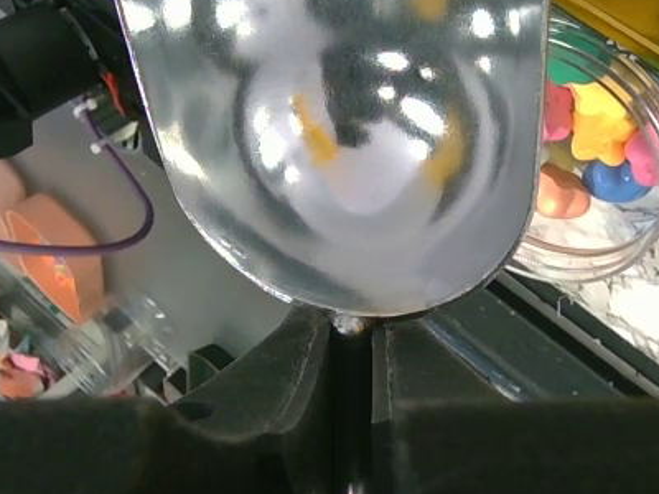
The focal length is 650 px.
The point at column 631, row 305 appears at a camera distance of 272 mm.
The point at column 582, row 366 appears at a camera distance of 323 mm.
The point at column 415, row 364 appears at a camera distance of 91 mm.
The point at column 50, row 51 appears at a camera distance of 408 mm.
The point at column 35, row 193 appears at a camera distance of 764 mm.
The point at column 84, row 361 appears at a camera distance of 806 mm.
